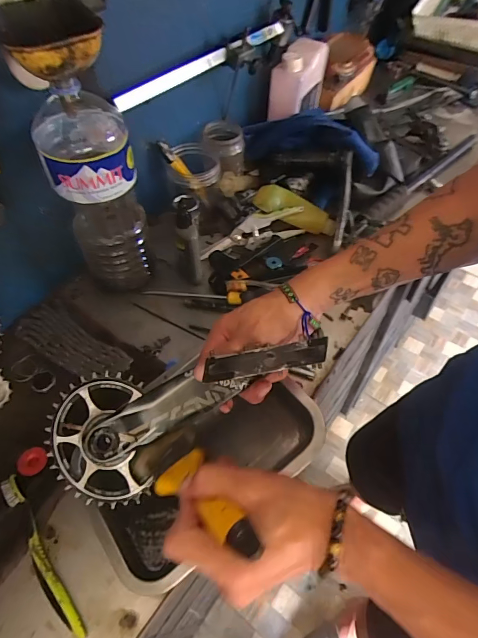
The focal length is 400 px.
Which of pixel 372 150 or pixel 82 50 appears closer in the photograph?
pixel 82 50

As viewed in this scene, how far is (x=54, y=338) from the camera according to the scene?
582 millimetres

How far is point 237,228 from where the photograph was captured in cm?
67.6

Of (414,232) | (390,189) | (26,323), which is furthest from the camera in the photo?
(390,189)

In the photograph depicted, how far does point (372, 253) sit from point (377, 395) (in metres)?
1.241

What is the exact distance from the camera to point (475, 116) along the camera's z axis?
1.005 meters

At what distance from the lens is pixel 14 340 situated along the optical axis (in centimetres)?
58.0

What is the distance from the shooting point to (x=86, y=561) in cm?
42.2

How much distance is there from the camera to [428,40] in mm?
1048

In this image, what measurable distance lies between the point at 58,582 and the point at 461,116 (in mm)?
1210

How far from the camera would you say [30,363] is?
1.834ft

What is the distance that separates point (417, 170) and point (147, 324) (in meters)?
0.621

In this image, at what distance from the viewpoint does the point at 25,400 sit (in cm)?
52.3

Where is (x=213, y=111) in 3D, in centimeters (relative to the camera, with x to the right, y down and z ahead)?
(-4.5, -36.2, 69.5)

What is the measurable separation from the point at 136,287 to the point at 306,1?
641 mm

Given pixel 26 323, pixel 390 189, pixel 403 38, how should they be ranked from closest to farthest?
pixel 26 323
pixel 390 189
pixel 403 38

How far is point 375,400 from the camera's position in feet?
4.878

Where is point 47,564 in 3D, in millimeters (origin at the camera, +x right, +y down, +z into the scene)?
(-198, 254, 412)

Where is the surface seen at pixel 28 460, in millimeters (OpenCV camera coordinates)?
(-248, 167, 470)

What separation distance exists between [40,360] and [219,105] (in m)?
0.510

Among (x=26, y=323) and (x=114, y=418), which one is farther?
(x=26, y=323)

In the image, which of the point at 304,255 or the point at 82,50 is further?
the point at 304,255

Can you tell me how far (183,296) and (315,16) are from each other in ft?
2.154
